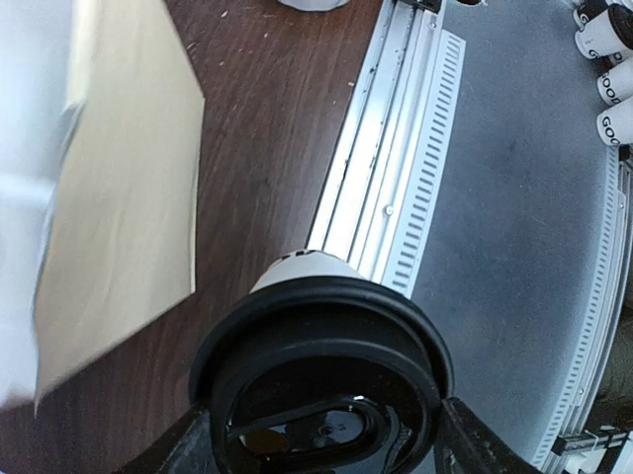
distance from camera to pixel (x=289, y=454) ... 3.5 inches.
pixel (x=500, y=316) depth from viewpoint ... 15.2 inches.
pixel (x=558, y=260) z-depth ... 15.9 inches.
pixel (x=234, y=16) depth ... 13.0 inches.
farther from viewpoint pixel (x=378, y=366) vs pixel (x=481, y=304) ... Pixel (x=481, y=304).
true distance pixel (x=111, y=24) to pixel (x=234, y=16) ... 12.4 inches.
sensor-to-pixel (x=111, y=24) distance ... 3.5 inches.
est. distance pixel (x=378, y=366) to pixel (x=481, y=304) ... 13.8 inches.
